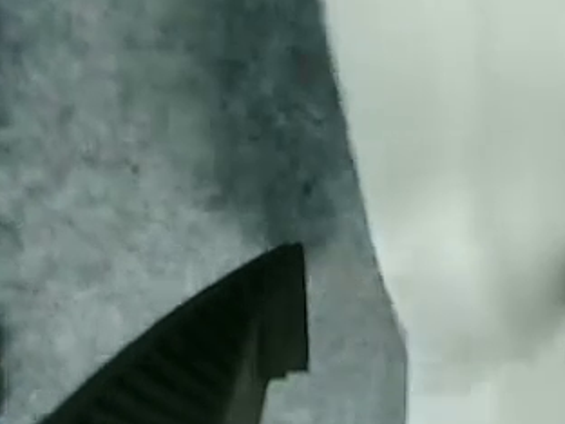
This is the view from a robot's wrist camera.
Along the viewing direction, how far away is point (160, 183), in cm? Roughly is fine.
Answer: About 12 centimetres from the camera.
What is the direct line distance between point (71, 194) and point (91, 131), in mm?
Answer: Looks like 11 millimetres.
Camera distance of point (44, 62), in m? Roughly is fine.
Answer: It's about 0.11 metres away.
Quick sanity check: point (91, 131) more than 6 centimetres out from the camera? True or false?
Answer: True.
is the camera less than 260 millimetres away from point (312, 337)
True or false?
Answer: True.
